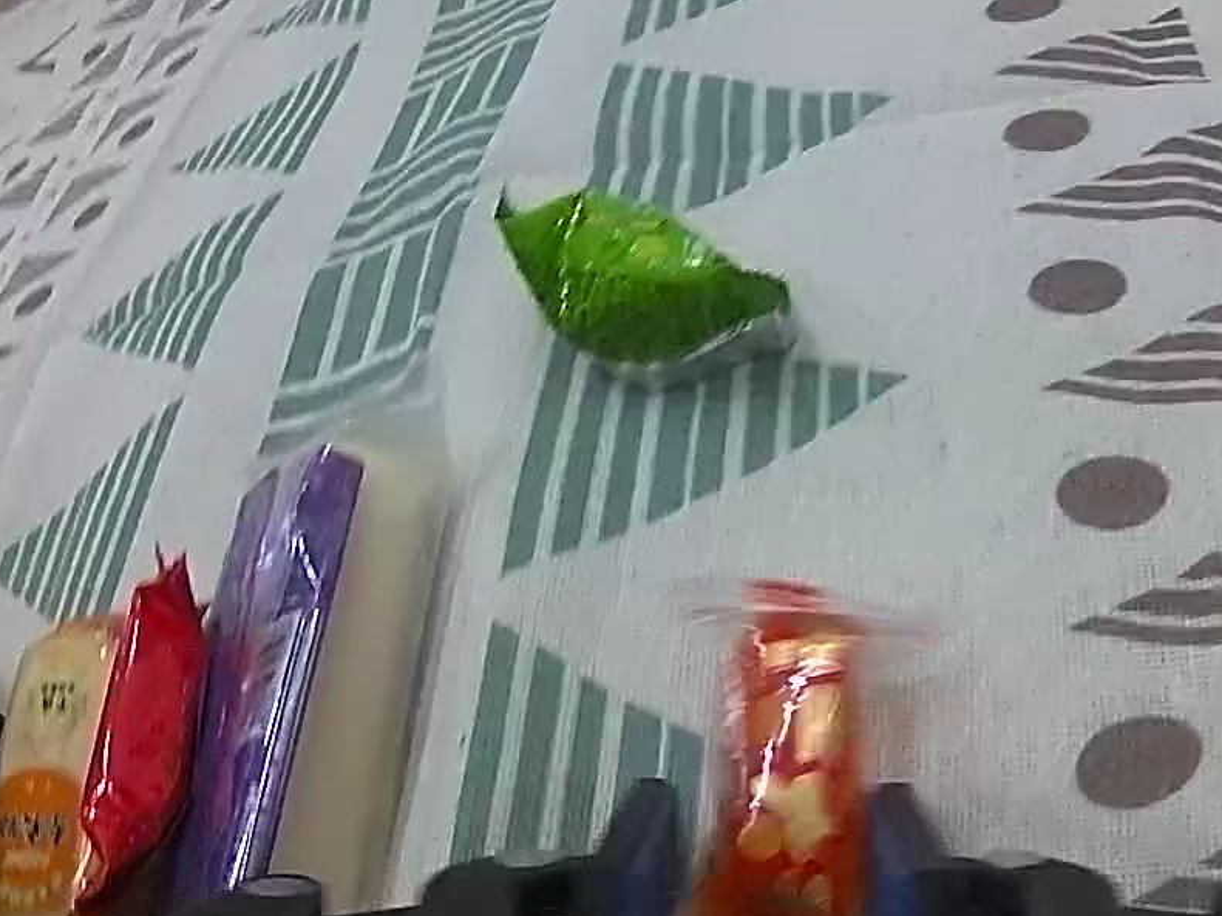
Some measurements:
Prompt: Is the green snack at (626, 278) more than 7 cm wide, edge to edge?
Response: Nope.

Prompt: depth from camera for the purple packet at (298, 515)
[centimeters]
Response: The camera is 19.2 cm from the purple packet at (298, 515).

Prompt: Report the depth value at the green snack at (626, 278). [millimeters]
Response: Its depth is about 205 mm.

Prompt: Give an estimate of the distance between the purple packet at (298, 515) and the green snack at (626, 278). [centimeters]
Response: Estimated: 7.3 cm.

